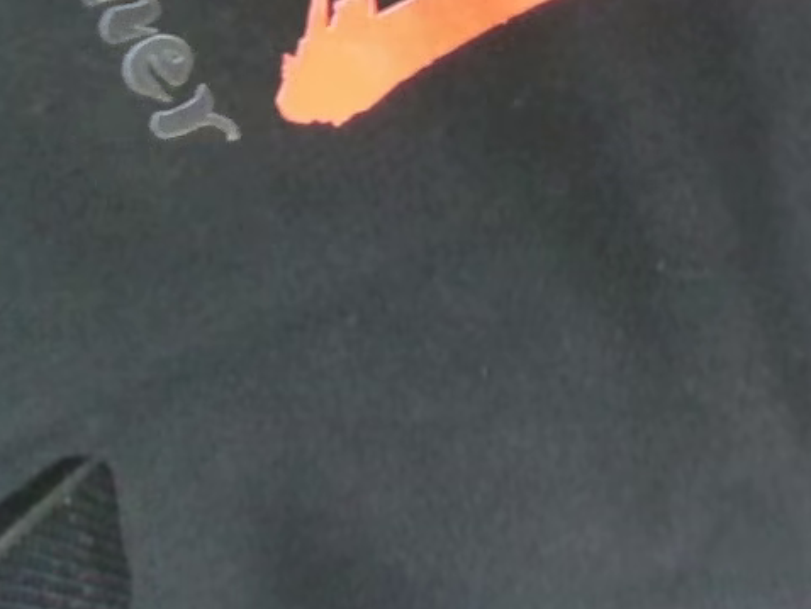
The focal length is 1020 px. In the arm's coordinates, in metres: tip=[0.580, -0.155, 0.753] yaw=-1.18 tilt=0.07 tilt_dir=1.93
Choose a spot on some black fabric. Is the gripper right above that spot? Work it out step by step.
Black fabric: at (625, 326)
Spot straight below the gripper: (529, 363)
Gap right in the picture ≈ 0.013 m
Gap up in the picture ≈ 0.005 m
Picture right, in the arm's axes = (cos(yaw), sin(yaw)) = (cos(-1.18), sin(-1.18)) = (0.381, -0.925)
Picture up, in the arm's axes = (-sin(yaw), cos(yaw)) = (0.925, 0.381)
Move = gap right * picture right + gap up * picture up = 0.013 * (0.381, -0.925) + 0.005 * (0.925, 0.381) = (0.010, -0.010) m
Target = tip + move = (0.580, -0.155) + (0.010, -0.010) = (0.590, -0.165) m
Length of the move = sqrt(0.010^2 + (-0.010)^2) = 0.014 m
Lined up (within 0.02 m)? 0.014 < 0.02, so yes
